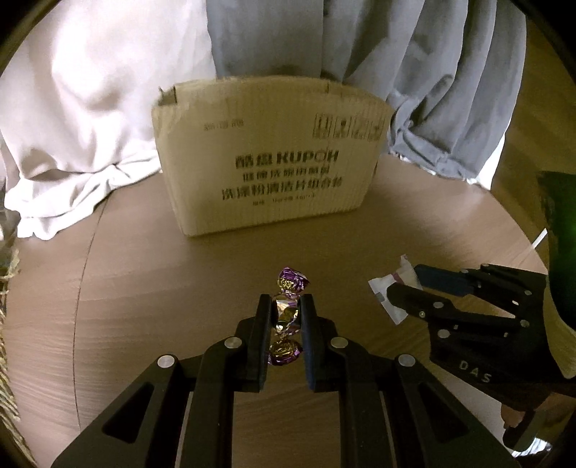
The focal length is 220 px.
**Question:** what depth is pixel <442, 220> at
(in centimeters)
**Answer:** 30.9 centimeters.

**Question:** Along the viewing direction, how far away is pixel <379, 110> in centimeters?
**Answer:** 17.6 centimeters.

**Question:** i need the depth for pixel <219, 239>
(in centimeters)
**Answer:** 24.0 centimeters.

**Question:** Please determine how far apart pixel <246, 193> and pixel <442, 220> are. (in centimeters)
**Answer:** 32.0 centimeters.

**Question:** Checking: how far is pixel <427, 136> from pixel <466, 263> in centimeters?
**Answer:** 33.0 centimeters.

